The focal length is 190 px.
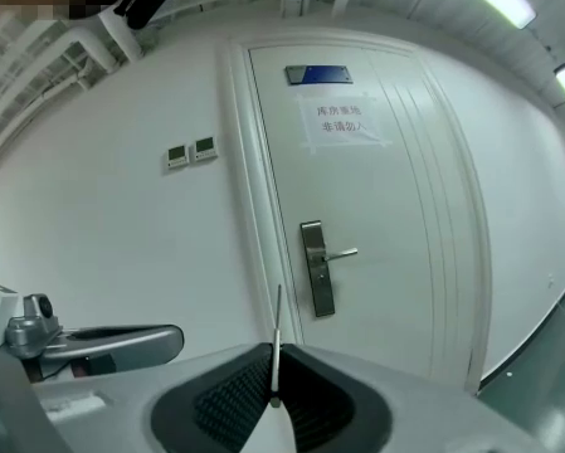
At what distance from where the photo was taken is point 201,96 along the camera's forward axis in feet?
2.214

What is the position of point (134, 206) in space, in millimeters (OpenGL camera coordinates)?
(-560, 87, -612)

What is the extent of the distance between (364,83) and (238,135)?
60.8cm

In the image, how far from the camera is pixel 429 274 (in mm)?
641

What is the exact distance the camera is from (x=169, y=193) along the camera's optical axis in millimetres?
625

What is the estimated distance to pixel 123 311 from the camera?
56.3 cm

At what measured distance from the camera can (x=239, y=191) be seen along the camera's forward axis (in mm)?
636

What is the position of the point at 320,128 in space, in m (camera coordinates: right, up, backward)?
(0.142, 0.370, -0.683)

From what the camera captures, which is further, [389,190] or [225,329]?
[389,190]

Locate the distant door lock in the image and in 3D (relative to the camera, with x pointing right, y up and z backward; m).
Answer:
[316,268], at (0.115, -0.140, -0.619)

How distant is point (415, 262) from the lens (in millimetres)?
644

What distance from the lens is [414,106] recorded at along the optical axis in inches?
28.45

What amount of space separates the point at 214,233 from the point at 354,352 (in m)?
0.674

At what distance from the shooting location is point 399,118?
70.9 cm

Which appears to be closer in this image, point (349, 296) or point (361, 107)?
point (349, 296)

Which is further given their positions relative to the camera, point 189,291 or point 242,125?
point 242,125

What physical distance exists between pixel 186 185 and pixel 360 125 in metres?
0.697

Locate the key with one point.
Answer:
[276,339]

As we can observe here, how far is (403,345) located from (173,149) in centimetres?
118.8
